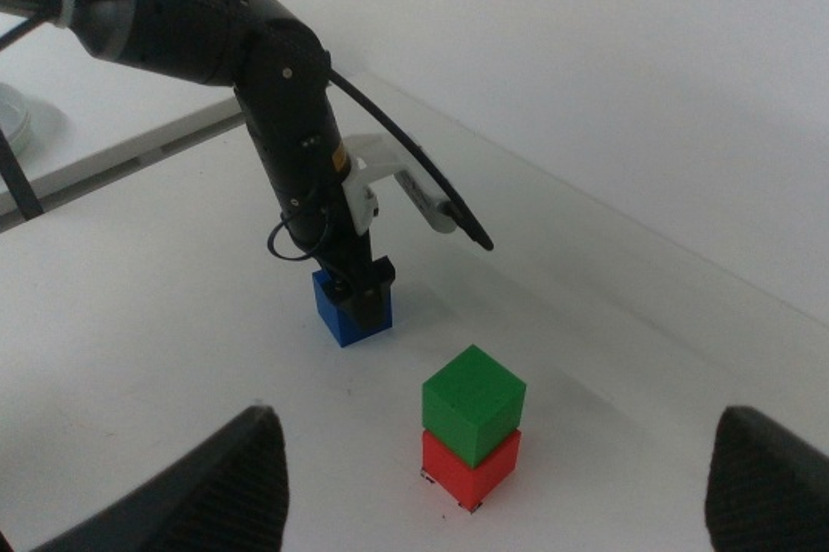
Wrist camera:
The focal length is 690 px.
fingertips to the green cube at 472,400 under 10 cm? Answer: no
